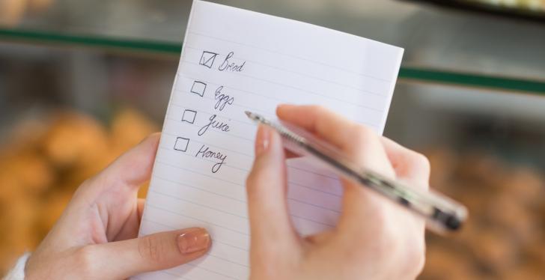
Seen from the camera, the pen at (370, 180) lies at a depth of 455 millimetres.
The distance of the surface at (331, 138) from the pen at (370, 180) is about 71 millimetres.
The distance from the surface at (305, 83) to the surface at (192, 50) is 83 millimetres.
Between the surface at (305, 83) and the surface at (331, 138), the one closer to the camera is the surface at (331, 138).
